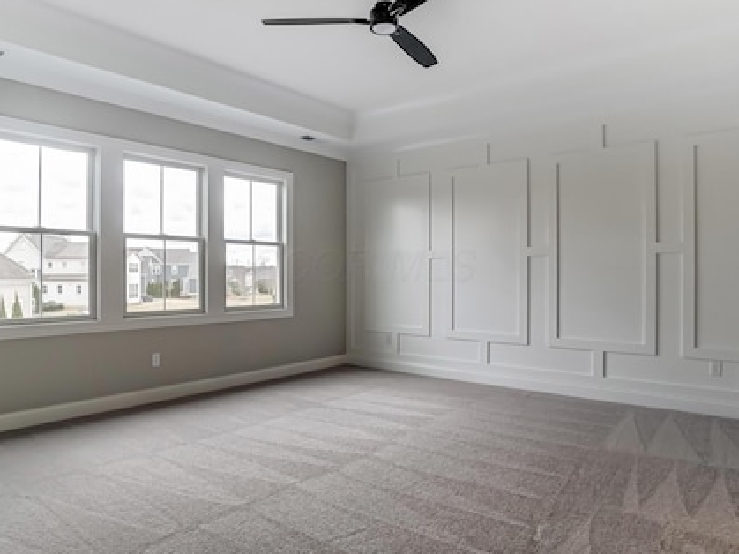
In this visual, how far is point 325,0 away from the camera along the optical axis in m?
3.46

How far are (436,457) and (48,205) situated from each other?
11.9 ft

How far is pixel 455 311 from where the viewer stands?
5.92 m

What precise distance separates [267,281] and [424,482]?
3.54m

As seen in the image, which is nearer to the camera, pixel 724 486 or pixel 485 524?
pixel 485 524

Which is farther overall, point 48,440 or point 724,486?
point 48,440

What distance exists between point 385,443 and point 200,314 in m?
2.52

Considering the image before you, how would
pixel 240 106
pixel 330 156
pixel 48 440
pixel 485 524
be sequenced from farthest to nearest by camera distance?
pixel 330 156 > pixel 240 106 > pixel 48 440 > pixel 485 524

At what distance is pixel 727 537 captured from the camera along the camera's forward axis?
244cm

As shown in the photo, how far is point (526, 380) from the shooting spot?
17.7 feet

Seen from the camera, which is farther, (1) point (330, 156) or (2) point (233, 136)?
(1) point (330, 156)

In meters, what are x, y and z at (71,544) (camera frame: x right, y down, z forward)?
(-1.33, 1.19, 2.35)

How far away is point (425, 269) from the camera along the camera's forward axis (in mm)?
6180

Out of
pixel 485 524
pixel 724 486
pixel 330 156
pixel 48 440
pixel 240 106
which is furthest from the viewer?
pixel 330 156

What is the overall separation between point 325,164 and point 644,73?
3651 mm

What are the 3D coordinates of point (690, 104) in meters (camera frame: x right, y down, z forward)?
(2.77, -1.49, 4.52)

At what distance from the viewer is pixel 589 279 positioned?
5.02 metres

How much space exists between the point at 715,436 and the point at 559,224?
223 centimetres

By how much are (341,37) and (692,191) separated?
321 centimetres

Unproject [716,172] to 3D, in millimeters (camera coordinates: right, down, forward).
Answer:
(2899, -880, 4390)

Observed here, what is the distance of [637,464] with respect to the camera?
335 centimetres

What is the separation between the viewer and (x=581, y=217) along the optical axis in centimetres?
508

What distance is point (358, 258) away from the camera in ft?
22.3
